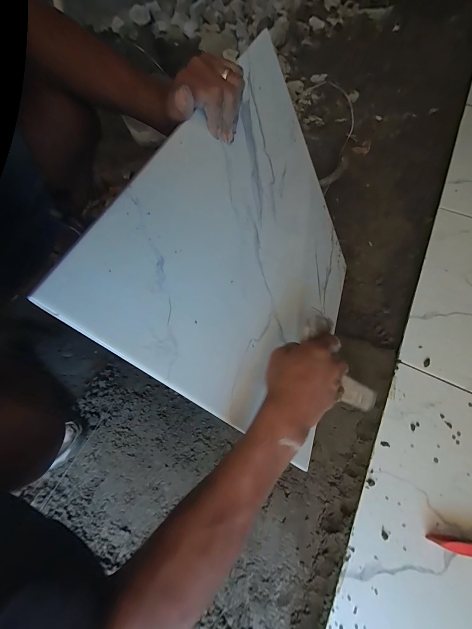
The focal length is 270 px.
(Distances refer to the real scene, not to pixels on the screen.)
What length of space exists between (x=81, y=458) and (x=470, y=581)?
0.67 meters

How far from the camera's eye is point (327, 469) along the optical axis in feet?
1.62

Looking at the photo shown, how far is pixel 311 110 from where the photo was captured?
1132mm

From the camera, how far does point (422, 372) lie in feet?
1.86

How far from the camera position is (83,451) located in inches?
20.07

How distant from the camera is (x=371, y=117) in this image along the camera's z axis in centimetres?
104.4

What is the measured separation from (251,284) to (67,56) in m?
0.35

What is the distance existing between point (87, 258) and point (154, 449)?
445mm

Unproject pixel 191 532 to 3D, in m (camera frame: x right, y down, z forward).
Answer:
(-0.036, 0.177, 0.220)

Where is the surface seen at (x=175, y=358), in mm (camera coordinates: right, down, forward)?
(-55, 40, 245)

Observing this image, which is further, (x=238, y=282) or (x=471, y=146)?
(x=471, y=146)

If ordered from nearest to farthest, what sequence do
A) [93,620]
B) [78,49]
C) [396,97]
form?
[93,620] < [78,49] < [396,97]

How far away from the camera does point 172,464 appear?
50.2 centimetres

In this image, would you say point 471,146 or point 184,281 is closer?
point 184,281

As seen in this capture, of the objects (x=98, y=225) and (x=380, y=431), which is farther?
(x=380, y=431)

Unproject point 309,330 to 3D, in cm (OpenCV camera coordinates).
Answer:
(8.9, 1.9, 32.8)

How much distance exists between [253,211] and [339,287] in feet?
1.29

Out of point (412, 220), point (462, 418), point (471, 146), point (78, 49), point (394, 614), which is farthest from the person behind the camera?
point (471, 146)

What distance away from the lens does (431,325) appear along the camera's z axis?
2.022 feet

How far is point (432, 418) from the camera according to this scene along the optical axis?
523 millimetres

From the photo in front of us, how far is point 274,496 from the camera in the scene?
0.48m

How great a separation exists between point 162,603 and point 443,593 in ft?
1.58

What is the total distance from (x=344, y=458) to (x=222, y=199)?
1.620 ft
